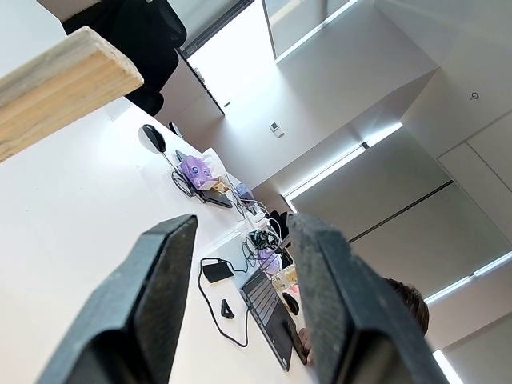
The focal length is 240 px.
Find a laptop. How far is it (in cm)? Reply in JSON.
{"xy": [266, 306], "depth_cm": 72.6}
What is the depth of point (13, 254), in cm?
24.3
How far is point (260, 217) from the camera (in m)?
1.236
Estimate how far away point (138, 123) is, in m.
0.735
